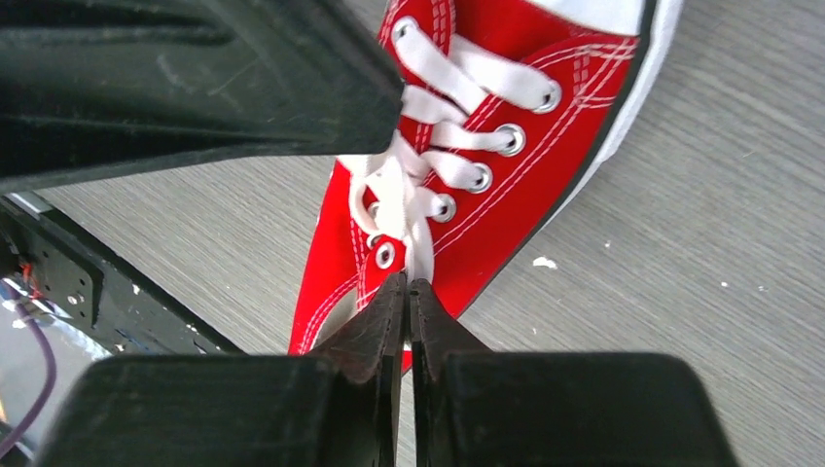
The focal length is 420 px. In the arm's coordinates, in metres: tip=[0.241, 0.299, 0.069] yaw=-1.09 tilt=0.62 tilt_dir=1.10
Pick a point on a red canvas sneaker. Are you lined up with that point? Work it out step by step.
Red canvas sneaker: at (531, 72)
Spot straight below the gripper: (453, 228)
Error right in the image ≈ 0.034 m
Error up in the image ≈ 0.070 m
Image right, in the arm's axes = (cos(yaw), sin(yaw)) = (cos(-1.09), sin(-1.09)) = (0.462, -0.887)
Image up, in the arm's axes = (-sin(yaw), cos(yaw)) = (0.887, 0.462)
Move = error right × image right + error up × image up = 0.034 × (0.462, -0.887) + 0.070 × (0.887, 0.462) = (0.078, 0.002) m
New position = tip + move = (0.241, 0.299) + (0.078, 0.002) = (0.319, 0.301) m
Distance to move = √(0.078² + 0.002²) = 0.078 m
Lined up (within 0.02 m)? 0.078 ≥ 0.02, so no
